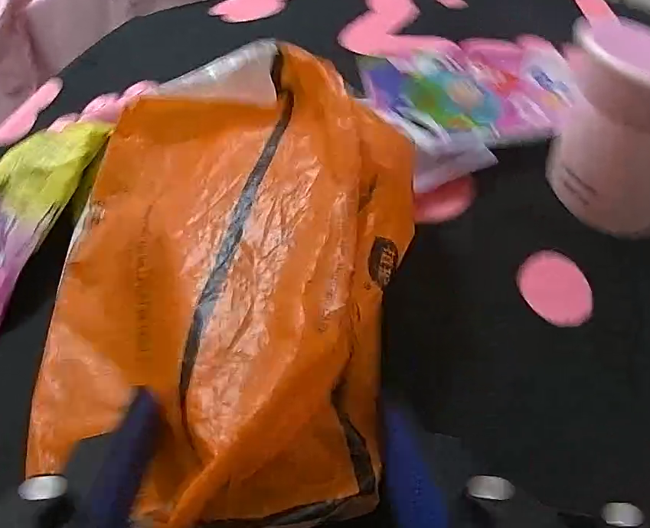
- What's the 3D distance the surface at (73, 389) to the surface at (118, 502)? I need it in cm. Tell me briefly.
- Roughly 4.5cm in a straight line.
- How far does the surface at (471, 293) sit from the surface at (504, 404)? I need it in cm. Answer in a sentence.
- I'd say 3.9cm.
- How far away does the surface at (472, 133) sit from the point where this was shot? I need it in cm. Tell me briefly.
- About 17.8cm from the camera.
